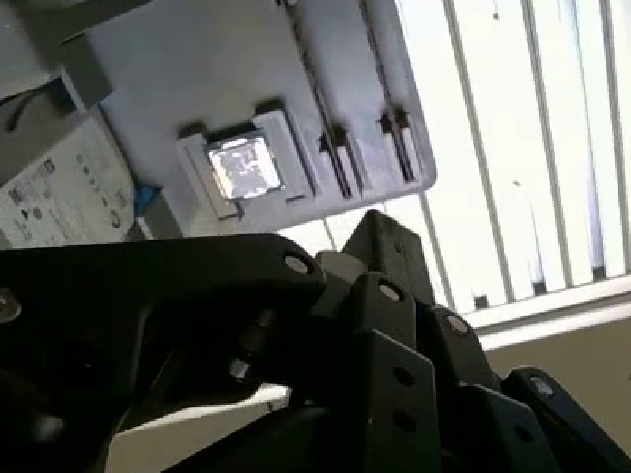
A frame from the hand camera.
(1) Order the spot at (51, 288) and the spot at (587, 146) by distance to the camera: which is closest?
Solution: The spot at (51, 288) is nearer.
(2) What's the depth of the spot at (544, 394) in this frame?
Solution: Roughly 11 centimetres from the viewpoint.
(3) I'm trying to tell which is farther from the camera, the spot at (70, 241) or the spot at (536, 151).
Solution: That's the spot at (536, 151).
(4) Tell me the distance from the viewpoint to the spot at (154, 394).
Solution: About 9 centimetres.
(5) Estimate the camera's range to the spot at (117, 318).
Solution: The spot at (117, 318) sits about 8 centimetres away.
